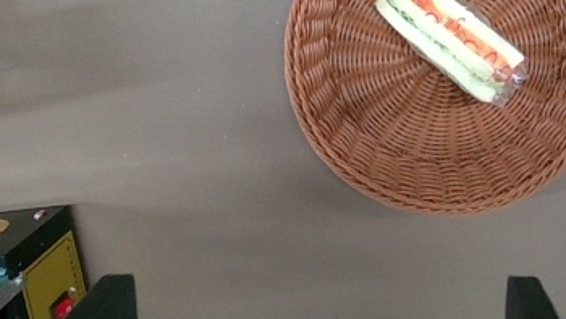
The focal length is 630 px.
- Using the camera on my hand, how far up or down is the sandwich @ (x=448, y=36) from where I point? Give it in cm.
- Up 3.3 cm
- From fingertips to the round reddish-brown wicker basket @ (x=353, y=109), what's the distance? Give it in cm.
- 43.7 cm
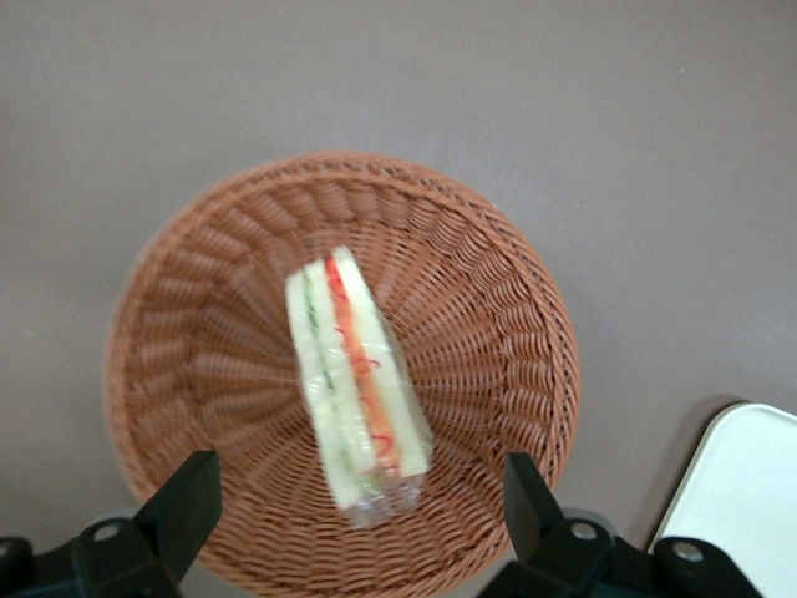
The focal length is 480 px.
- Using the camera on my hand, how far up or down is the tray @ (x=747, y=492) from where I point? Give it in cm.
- Down 12.1 cm
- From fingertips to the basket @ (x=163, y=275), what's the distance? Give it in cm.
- 19.8 cm
